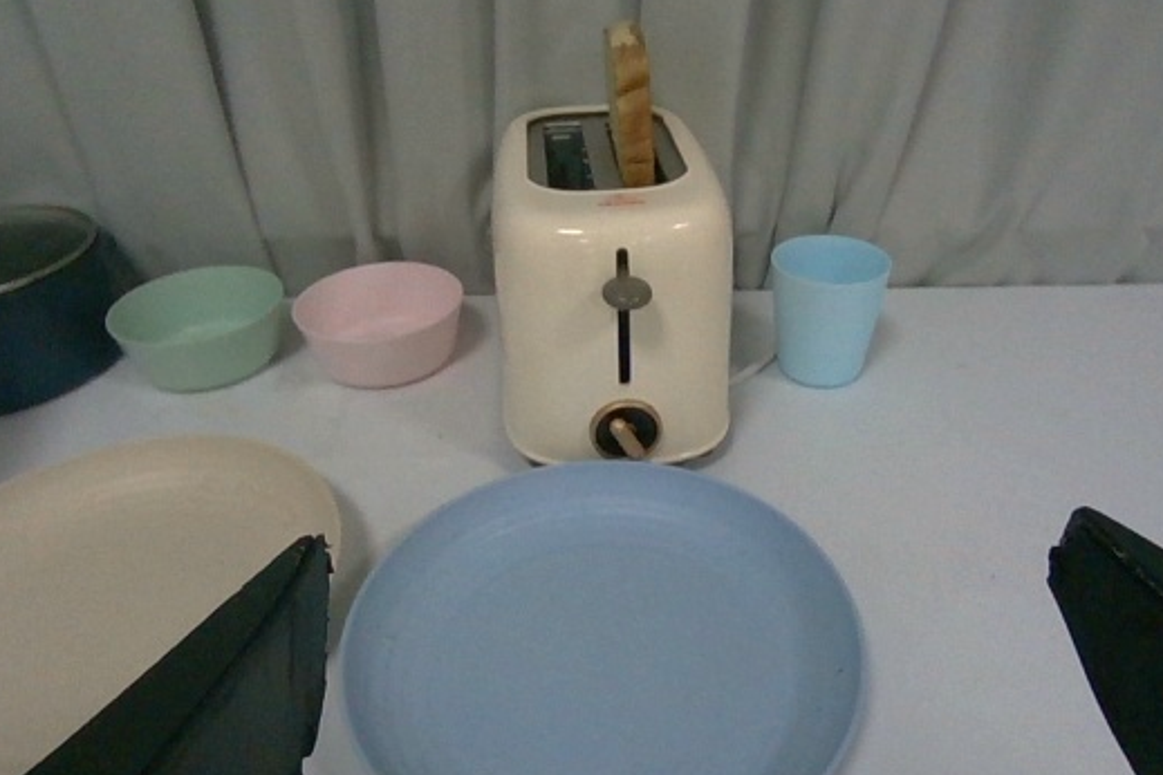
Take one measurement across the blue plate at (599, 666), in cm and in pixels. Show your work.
Real size ≈ 22.7 cm
Edge pixels: (341, 665), (861, 665)
Apparent size = 861 - 341 = 520 px
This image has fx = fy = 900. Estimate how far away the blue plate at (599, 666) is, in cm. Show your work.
Depth = focal length × real size / apparent size = 900 × 22.7 / 520 = 39.3 cm
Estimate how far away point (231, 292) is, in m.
0.69
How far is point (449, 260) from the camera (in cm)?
70.3
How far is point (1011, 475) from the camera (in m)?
0.53
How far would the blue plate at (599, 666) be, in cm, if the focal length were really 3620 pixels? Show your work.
Depth = focal length × real size / apparent size = 3620 × 22.7 / 520 = 158.0 cm
